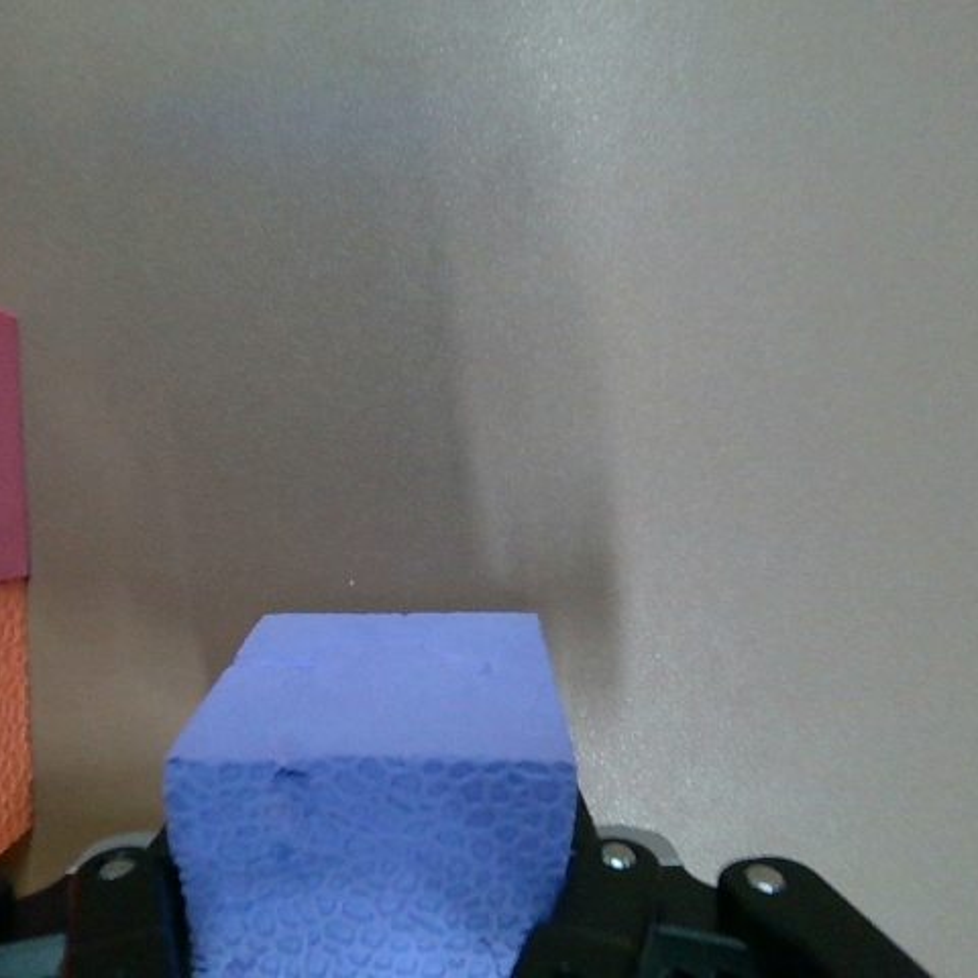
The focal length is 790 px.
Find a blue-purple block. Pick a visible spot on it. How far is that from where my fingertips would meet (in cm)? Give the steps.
Where the fingertips would meet: at (393, 779), depth ~ 16.4 cm
Blue-purple block: at (369, 783), depth ~ 11.3 cm
Forward = object depth - fingertip depth = 11.3 - 16.4 = -5.1 cm
Right of the fingertips ~ 0.0 cm
Down from the fingertips ~ -1.8 cm
Straight-line distance = sqrt(forward**2 + right**2 + down**2) = sqrt((-5.1)**2 + 0.0**2 + (-1.8)**2) = 5.4 cm
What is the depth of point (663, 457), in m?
0.175
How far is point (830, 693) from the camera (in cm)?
17.7
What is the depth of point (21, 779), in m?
0.179
